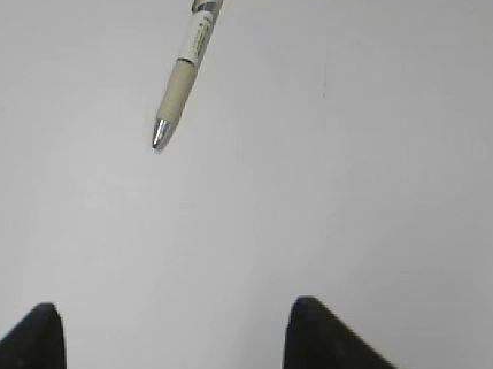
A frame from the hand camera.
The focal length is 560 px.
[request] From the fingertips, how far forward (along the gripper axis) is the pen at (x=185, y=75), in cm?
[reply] 22.4 cm
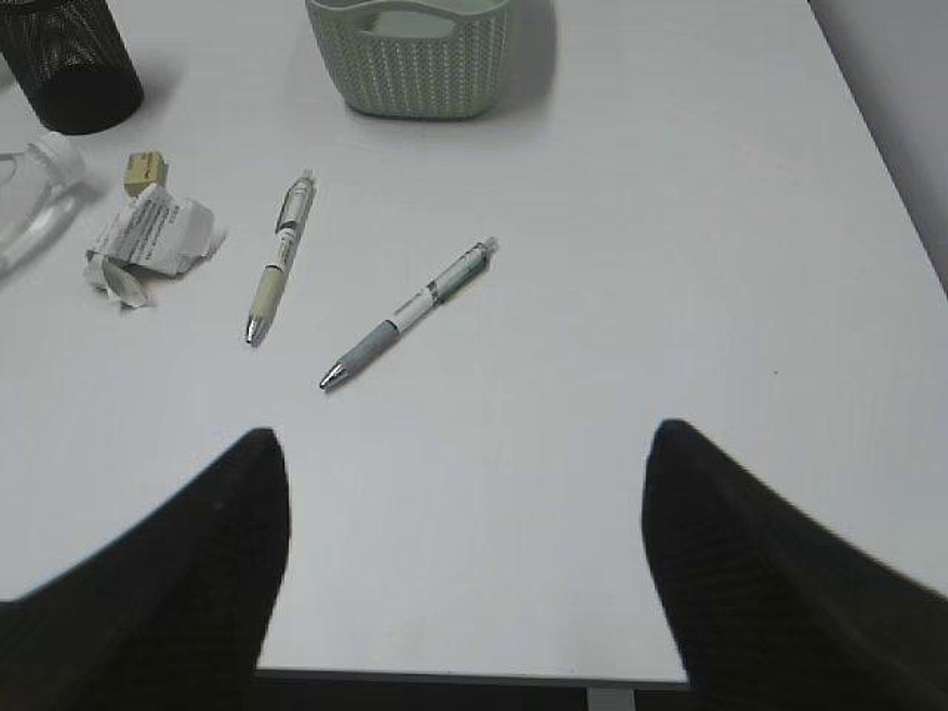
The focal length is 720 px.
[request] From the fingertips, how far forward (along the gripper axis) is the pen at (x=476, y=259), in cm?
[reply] 31.6 cm
